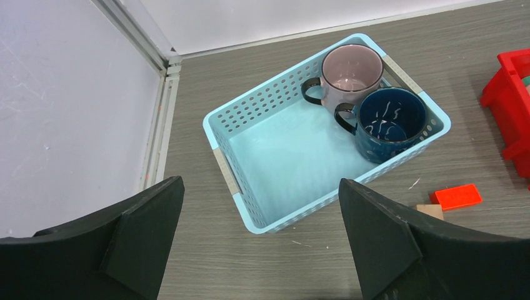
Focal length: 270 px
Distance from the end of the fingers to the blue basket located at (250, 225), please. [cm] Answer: roughly 21.1cm
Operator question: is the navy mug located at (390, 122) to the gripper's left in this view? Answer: no
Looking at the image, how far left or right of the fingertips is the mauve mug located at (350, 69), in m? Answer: 0.143m right
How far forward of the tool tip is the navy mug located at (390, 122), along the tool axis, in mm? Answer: roughly 224mm
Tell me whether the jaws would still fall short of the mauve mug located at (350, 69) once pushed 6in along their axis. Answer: yes
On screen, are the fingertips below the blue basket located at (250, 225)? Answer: no
